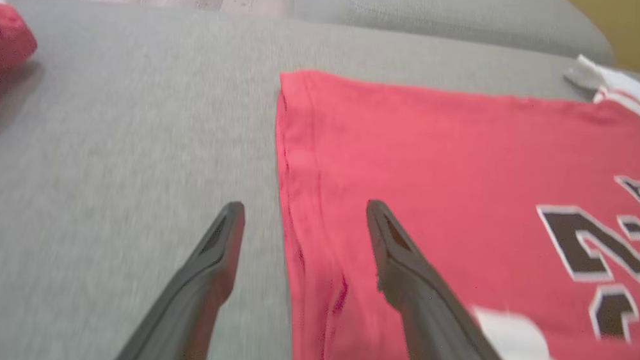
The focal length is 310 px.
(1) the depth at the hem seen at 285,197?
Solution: 16.0cm
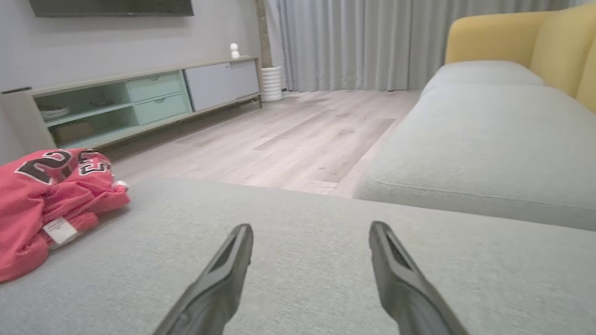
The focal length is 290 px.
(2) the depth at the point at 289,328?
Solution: 21.1cm
